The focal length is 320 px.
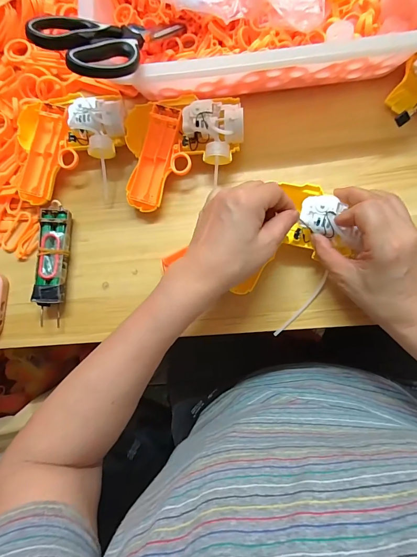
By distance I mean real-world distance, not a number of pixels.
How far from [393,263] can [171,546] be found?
0.827ft

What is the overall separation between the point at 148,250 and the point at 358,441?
0.922 feet

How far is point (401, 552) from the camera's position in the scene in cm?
16.9

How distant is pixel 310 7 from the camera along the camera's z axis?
313 millimetres

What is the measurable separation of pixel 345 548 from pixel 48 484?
0.679 ft

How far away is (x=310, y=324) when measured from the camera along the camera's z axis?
1.122 ft

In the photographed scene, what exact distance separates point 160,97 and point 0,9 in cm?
24.8

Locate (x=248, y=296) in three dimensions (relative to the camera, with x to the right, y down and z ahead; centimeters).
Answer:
(4.6, 2.0, 36.1)

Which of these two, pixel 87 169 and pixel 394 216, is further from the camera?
pixel 87 169

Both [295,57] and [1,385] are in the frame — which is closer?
[295,57]

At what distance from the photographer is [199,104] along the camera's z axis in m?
0.35

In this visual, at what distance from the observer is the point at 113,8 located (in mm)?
353

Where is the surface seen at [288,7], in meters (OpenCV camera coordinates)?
(0.082, -0.275, 0.321)

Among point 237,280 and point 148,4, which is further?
point 148,4

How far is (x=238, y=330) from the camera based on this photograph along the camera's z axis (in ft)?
1.16

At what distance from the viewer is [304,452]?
0.24 meters

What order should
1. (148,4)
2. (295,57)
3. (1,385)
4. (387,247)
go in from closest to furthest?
(387,247)
(295,57)
(148,4)
(1,385)

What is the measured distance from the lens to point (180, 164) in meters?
0.36

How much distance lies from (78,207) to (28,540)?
0.32m

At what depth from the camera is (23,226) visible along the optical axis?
397mm

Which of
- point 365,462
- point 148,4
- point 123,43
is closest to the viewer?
point 365,462

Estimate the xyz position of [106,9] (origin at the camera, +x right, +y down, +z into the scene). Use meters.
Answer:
(-0.112, -0.294, 0.346)

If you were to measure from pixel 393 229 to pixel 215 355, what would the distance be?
0.40 meters
